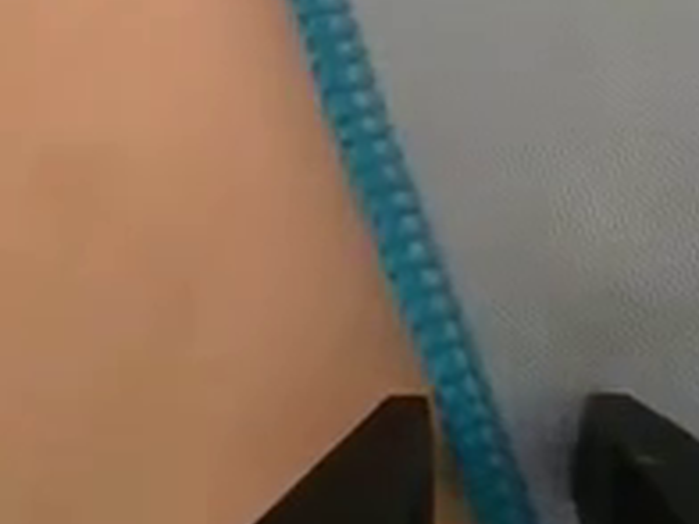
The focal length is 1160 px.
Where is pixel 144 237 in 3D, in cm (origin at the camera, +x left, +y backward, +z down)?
(2.0, -11.6, -0.2)

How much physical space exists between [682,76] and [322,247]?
3.9 centimetres

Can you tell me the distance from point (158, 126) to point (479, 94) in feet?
0.11

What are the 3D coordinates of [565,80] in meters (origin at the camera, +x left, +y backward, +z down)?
(-0.021, -0.114, -0.018)

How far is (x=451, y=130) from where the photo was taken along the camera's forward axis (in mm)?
114

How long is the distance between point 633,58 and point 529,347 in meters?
0.03

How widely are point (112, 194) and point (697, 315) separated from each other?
0.06 metres

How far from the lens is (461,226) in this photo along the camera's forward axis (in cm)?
11.3

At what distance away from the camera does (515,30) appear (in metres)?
0.11

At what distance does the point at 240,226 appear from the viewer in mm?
116

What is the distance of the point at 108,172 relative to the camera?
117mm

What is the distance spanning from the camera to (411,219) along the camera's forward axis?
11.3cm

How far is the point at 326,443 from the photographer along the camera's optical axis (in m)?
0.11

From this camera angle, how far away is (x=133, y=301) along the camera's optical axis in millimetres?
116

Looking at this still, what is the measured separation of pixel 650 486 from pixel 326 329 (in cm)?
4.0

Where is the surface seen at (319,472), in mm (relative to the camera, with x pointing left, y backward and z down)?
(2, -88, 16)

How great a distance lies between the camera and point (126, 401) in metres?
0.12
